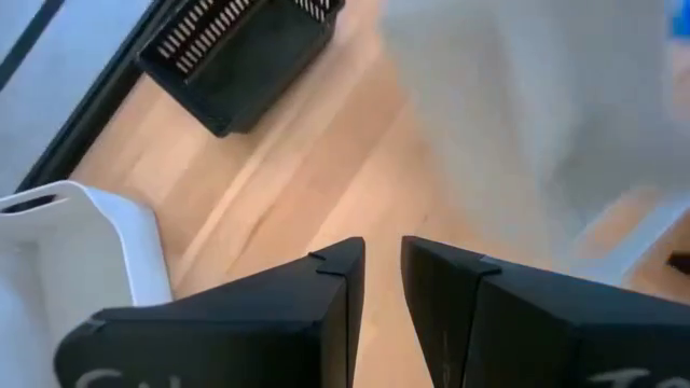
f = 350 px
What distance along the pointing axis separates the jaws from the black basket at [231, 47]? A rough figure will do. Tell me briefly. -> Around 28 centimetres forward.
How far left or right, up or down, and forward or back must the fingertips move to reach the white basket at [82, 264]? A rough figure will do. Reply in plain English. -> Estimate: 26 centimetres to the left, 11 centimetres down and 18 centimetres forward.
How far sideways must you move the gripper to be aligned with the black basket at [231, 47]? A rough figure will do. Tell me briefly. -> Maybe 13 centimetres to the left.
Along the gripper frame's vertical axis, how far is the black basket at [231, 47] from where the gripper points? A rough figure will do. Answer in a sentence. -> Shift 8 centimetres up to line up.
